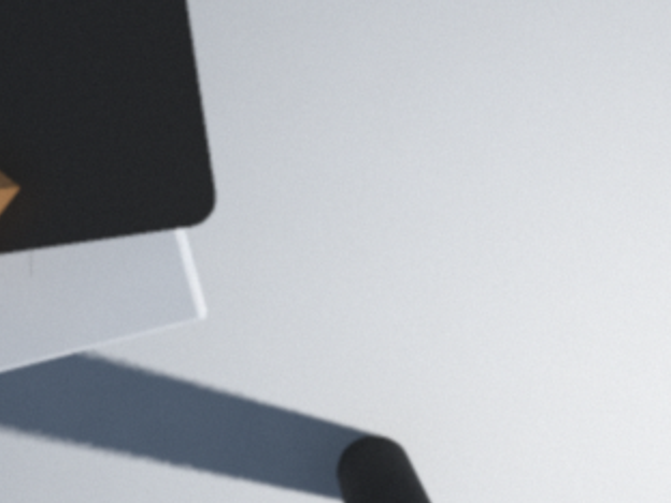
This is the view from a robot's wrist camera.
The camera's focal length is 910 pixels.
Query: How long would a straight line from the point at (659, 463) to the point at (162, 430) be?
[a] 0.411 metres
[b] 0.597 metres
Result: b
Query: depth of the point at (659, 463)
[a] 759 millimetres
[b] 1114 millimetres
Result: b
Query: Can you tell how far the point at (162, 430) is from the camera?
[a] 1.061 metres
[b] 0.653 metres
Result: a
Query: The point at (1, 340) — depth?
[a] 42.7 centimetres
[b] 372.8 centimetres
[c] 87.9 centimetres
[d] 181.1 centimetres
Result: a
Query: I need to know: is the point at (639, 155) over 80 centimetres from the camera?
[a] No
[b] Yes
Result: b
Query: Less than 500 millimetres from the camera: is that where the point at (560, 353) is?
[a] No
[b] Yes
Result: a
